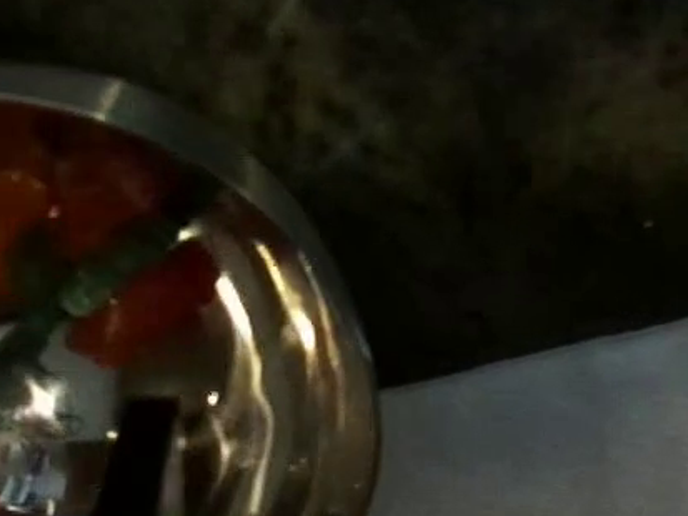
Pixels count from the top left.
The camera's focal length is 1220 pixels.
Q: Using depth, how far is point [535, 34] from the white sheet @ [617, 463]?
A: 10.3 centimeters.
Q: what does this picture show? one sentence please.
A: a shiny metal bowl with red, orange and green things in it, next to a dark mottled surface and a pale flat area.
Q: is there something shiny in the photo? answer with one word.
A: yes
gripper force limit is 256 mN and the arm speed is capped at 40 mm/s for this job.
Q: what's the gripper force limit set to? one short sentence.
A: the gripper force limit is 256 mN.
Q: Out of point [452, 403] and point [535, 34], which one is the farther away?
A: Point [452, 403].
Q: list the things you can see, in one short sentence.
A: a metal bowl, some red, orange and green items in it, a dark surface and a pale flat area.
Q: Depth reading at the white sheet @ [617, 463]?
A: 27.8 centimeters.
